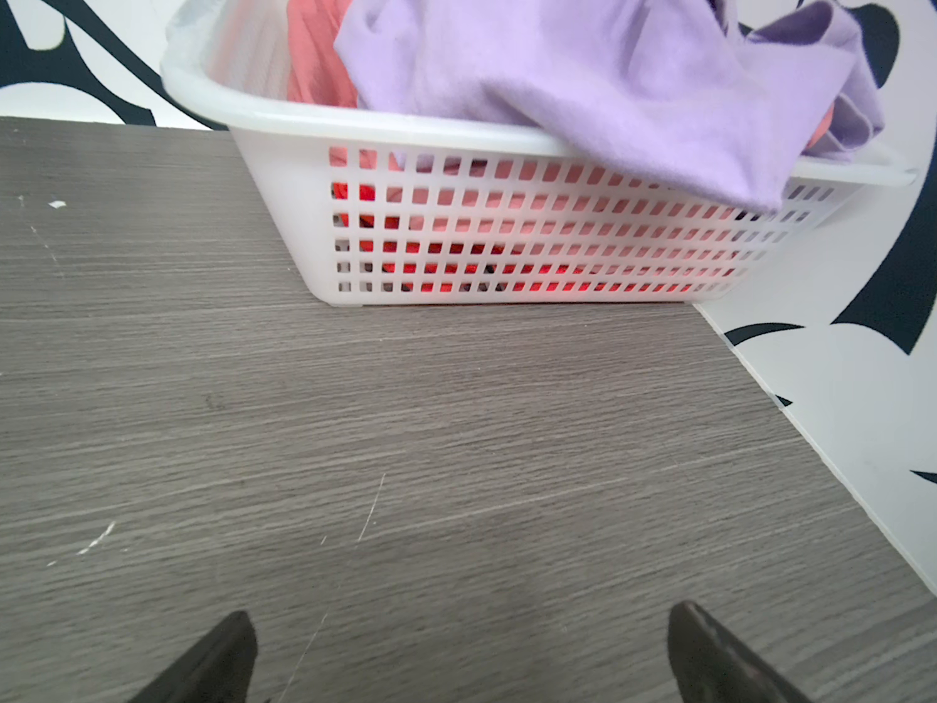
Which way should the gripper drift, right or left, to bump into the white perforated plastic basket at (281, 215)?
left
If we cropped this photo down to only its left half, would the part of the white perforated plastic basket at (281, 215) still be in it?
yes
